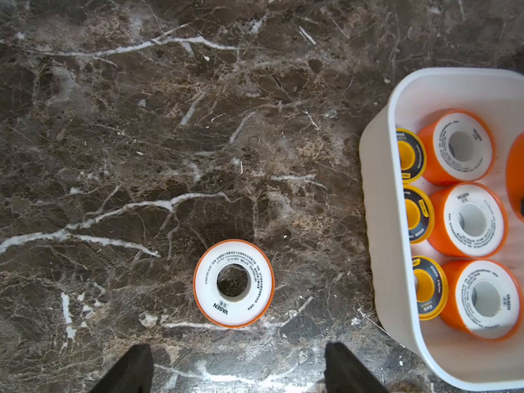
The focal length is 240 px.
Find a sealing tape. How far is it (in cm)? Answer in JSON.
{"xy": [457, 139], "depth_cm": 25.3}
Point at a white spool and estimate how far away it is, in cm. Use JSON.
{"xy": [235, 311], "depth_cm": 21.3}
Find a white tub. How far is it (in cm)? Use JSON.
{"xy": [428, 98], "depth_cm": 23.4}
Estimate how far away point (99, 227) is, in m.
0.233
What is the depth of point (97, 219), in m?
0.233
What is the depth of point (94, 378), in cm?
21.7
